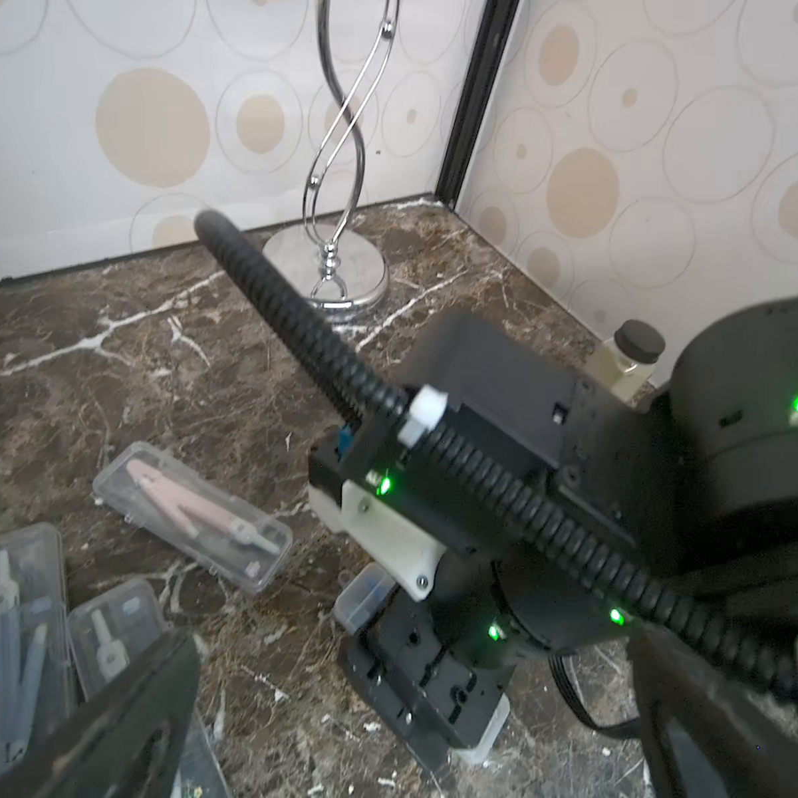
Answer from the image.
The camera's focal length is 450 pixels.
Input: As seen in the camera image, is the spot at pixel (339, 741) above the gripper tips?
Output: No.
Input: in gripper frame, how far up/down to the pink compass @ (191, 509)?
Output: Down 11.9 cm.
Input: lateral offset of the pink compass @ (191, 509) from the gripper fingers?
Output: Left 15.6 cm.
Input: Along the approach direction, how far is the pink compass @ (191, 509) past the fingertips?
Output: 18.6 cm.
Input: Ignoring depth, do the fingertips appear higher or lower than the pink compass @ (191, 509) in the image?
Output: Lower.
